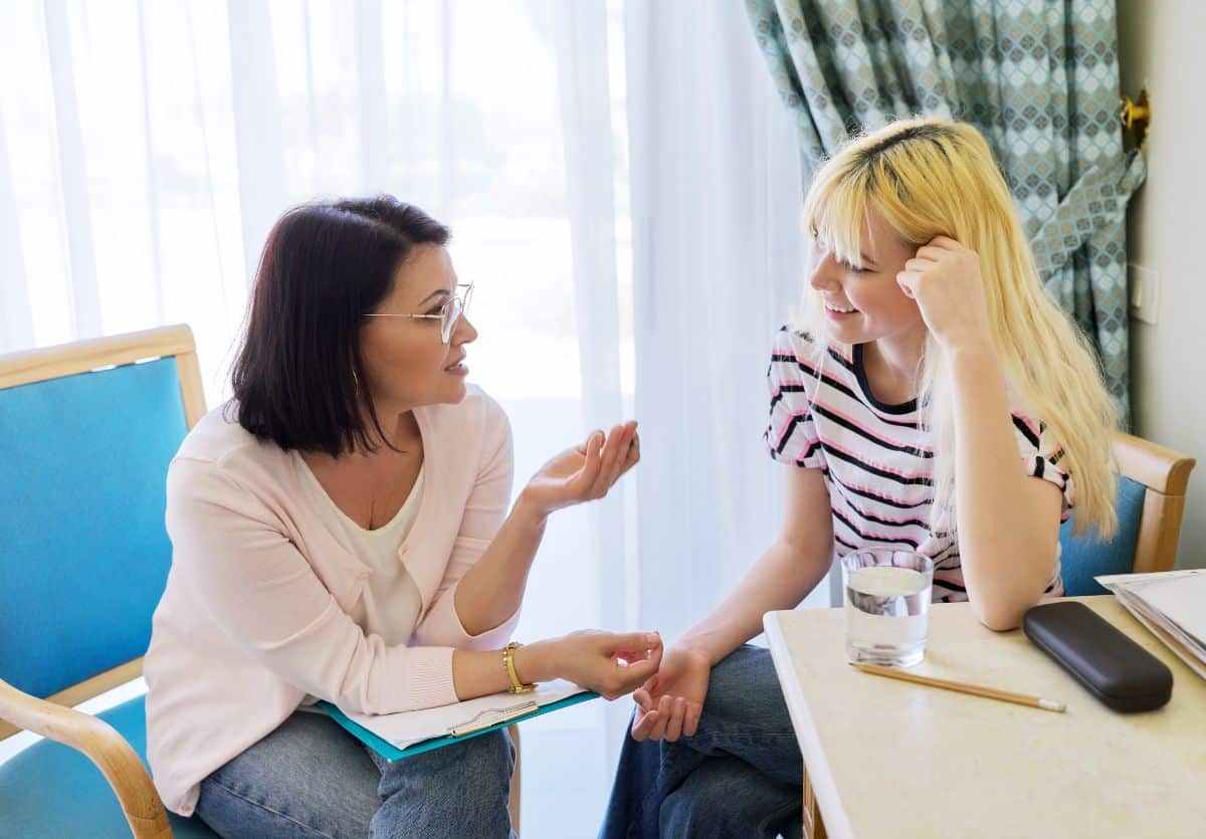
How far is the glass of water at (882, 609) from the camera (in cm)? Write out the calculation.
Opposite edges: (888, 549), (888, 666)
Actual size parallel to the image plane ≈ 10.5 cm
Apparent size = 666 - 549 = 117 px
Focal length ≈ 1090 px
Distance = focal length × actual size / apparent size = 1090 × 10.5 / 117 = 97.8 cm
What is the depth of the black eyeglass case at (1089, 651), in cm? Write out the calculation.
Opposite edges: (1034, 607), (1163, 706)
Actual size parallel to the image plane ≈ 13.9 cm
Apparent size = √((1163 - 1034)² + (706 - 607)²) = 163 px
Distance = focal length × actual size / apparent size = 1090 × 13.9 / 163 = 93.0 cm
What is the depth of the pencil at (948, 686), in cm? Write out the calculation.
Opposite edges: (852, 665), (1067, 708)
Actual size parallel to the image plane ≈ 18.4 cm
Apparent size = √((1067 - 852)² + (708 - 665)²) = 219 px
Distance = focal length × actual size / apparent size = 1090 × 18.4 / 219 = 91.6 cm
